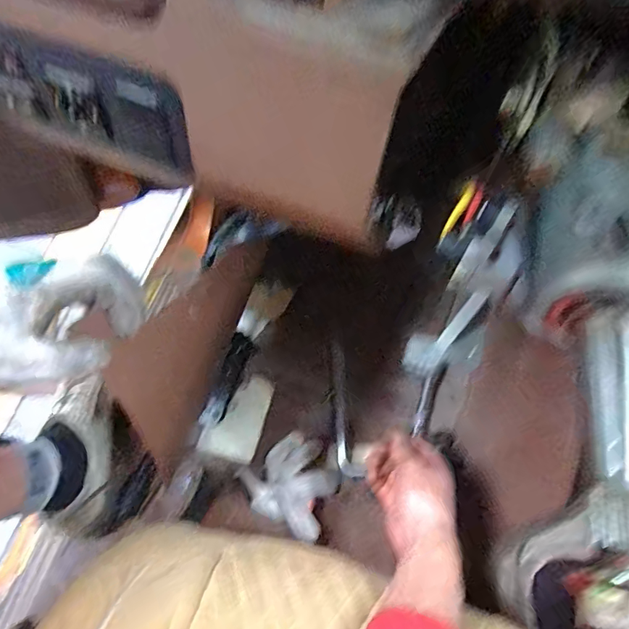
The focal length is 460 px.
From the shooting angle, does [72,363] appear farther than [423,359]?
Yes

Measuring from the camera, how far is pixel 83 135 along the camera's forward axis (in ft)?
0.78

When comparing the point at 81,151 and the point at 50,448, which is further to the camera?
the point at 50,448

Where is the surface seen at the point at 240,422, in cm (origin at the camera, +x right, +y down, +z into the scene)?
(-10.8, 15.6, 66.9)

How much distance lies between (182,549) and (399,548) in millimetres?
207

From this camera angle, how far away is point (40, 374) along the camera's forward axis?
1.013 feet

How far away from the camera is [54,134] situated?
250 mm

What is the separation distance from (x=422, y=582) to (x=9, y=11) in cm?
46.5

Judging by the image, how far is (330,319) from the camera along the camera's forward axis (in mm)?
695

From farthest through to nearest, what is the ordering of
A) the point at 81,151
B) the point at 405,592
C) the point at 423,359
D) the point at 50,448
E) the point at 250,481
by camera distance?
the point at 250,481
the point at 50,448
the point at 405,592
the point at 81,151
the point at 423,359

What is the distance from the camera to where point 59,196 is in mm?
661

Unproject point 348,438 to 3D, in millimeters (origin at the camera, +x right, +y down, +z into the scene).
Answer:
(51, 183, 679)

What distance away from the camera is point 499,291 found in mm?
200

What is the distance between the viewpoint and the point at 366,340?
693mm

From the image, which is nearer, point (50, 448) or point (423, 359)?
point (423, 359)

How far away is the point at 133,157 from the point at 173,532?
0.37 meters

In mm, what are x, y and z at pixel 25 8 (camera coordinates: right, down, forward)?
(-119, -126, 189)

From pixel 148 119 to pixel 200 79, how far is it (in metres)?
0.04

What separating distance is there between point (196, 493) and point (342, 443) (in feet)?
0.71

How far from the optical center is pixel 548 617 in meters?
0.41

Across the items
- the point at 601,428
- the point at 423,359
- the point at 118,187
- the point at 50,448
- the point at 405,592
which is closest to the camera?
the point at 601,428

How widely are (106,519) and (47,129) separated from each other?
52.5 cm

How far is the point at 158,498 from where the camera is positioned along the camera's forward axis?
61.9 cm
